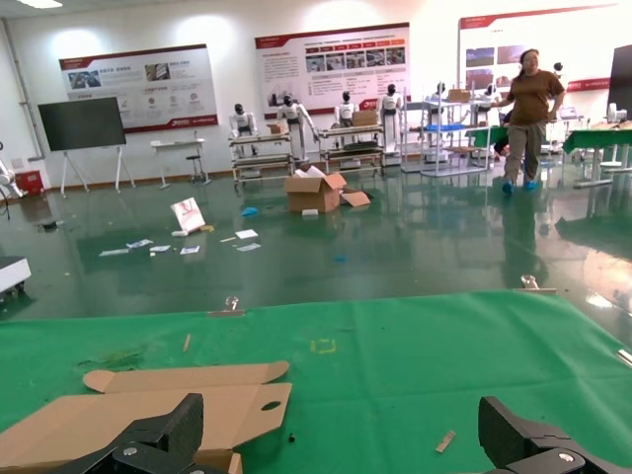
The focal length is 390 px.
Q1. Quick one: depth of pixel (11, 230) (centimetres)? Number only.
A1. 475.2

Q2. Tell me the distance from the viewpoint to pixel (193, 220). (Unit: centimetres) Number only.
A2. 407.8

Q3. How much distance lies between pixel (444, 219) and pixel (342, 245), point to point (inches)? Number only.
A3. 50.9

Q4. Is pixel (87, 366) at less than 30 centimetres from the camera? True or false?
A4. False

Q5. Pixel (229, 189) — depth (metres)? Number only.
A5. 6.310

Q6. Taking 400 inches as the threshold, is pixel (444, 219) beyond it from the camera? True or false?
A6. False

